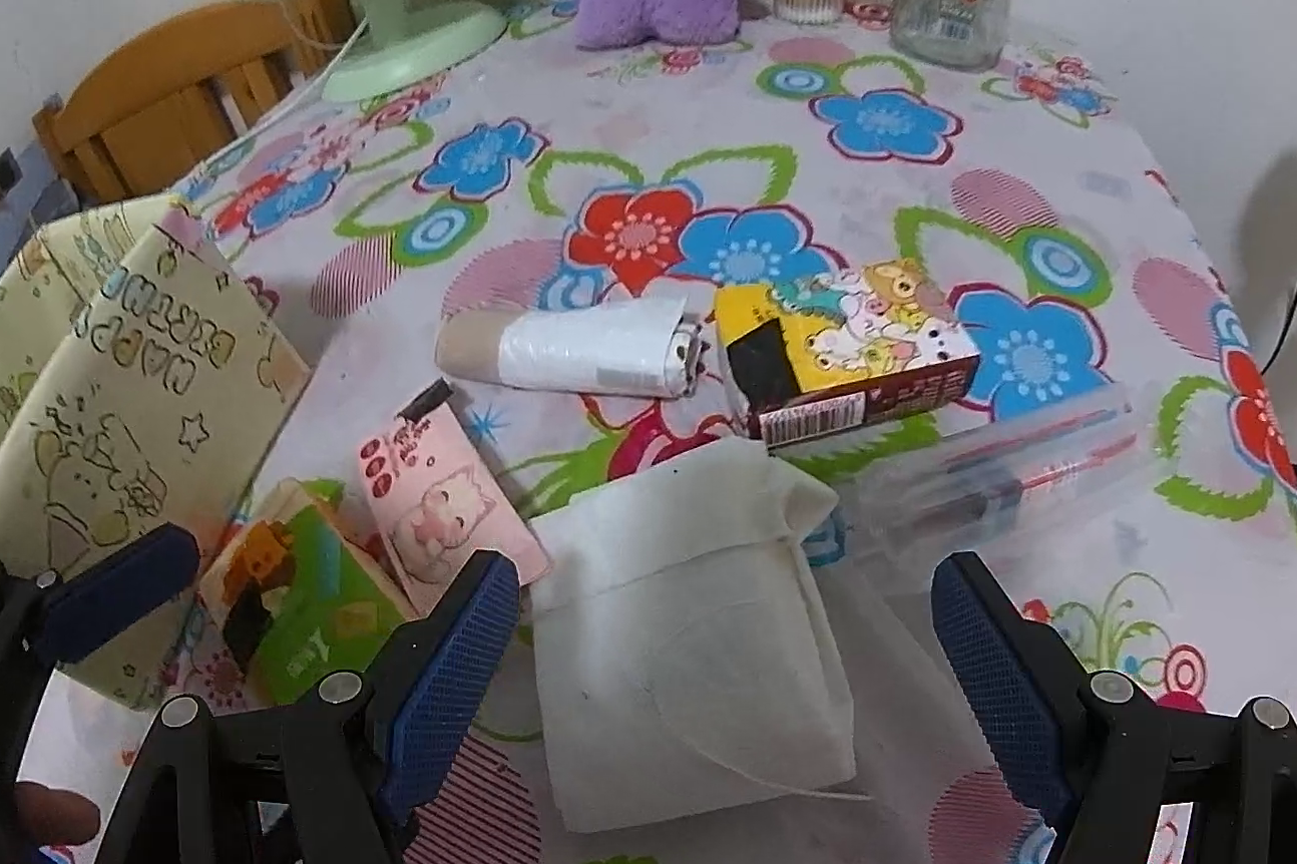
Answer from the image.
Question: Express, in the camera's frame, the shift needed to bring the white drawstring pouch at <687, 662> to the location of the colourful box at <842, 349>: left/right, up/down, forward/back.
Answer: Right by 1.7 in, then up by 2.8 in, then forward by 2.0 in

Question: Quick one: the colourful box at <842, 349> narrower than 1 in? Yes or no?
Answer: No

